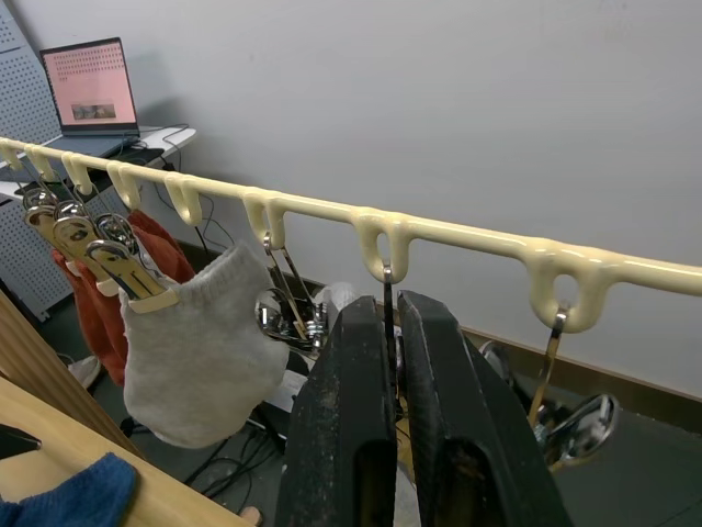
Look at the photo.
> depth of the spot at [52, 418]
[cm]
Around 39.9cm
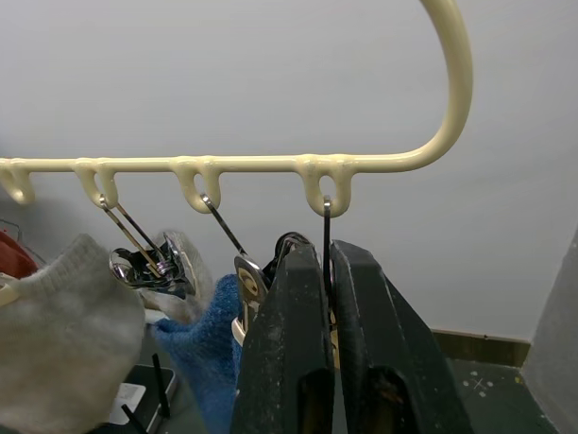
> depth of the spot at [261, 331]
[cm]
Around 6.8cm
